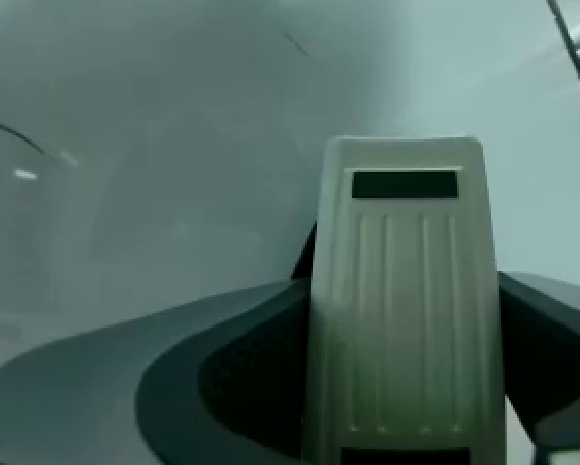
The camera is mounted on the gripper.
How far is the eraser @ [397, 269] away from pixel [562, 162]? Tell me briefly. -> The actual distance between the eraser @ [397, 269] and pixel [562, 162] is close to 27.1 centimeters.
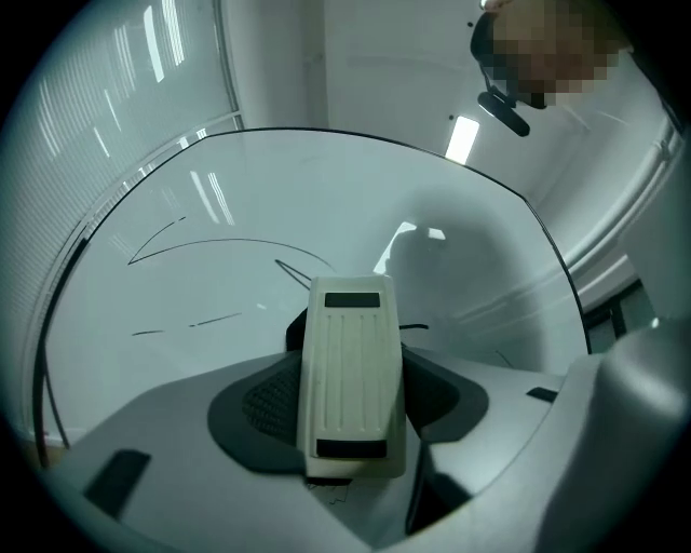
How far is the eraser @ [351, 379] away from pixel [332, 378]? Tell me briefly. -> The actual distance between the eraser @ [351, 379] and pixel [332, 378] is close to 0.9 centimeters.
